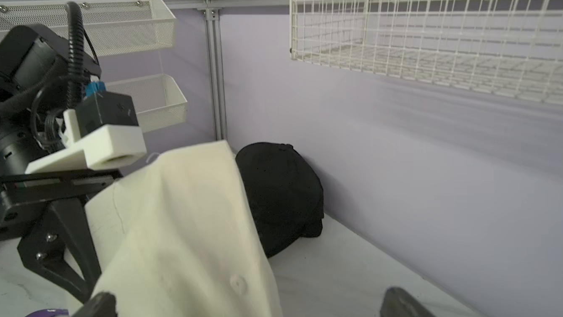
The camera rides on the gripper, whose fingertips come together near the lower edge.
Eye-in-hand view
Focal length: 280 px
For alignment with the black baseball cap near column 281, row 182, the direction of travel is right.
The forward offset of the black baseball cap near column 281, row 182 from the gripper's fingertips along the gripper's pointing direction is 341mm.
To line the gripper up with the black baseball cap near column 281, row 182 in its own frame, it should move 55mm right and 181mm down.
